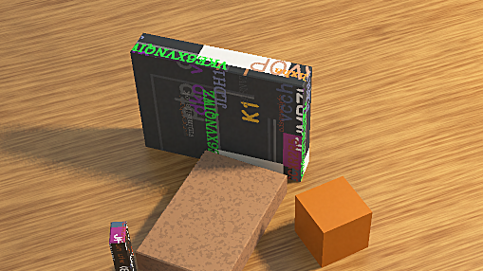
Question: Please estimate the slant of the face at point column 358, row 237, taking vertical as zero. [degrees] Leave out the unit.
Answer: 0

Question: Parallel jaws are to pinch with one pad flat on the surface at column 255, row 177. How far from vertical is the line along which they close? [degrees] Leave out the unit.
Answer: 0

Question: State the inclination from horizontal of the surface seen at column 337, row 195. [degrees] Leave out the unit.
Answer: 0

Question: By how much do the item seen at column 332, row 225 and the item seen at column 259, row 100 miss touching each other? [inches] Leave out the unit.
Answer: 1.4

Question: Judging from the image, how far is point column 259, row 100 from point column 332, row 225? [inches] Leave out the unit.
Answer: 3.7

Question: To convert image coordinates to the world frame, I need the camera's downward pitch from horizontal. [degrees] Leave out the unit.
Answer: 44

